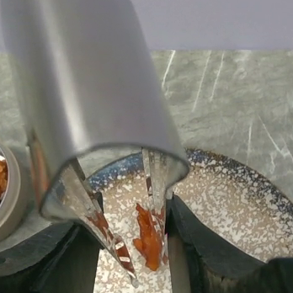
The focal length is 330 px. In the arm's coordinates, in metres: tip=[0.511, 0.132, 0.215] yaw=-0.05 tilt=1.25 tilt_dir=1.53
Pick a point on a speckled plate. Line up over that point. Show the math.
Speckled plate: pixel (247, 205)
Going straight down, the gripper lands at: (145, 249)
Offset right in the image ≈ 0.106 m
Offset up in the image ≈ 0.047 m
Image right, in the arm's axes = (cos(yaw), sin(yaw)) = (cos(-0.05), sin(-0.05)) = (0.999, -0.050)
Image up, in the arm's axes = (-sin(yaw), cos(yaw)) = (0.050, 0.999)
Move = offset right × image right + offset up × image up = 0.106 × (0.999, -0.050) + 0.047 × (0.050, 0.999) = (0.108, 0.042) m
New position = tip + move = (0.511, 0.132) + (0.108, 0.042) = (0.619, 0.174) m
Distance to move = √(0.108² + 0.042²) = 0.116 m
Lined up before the move (within 0.02 m)? 0.116 ≥ 0.02, so no
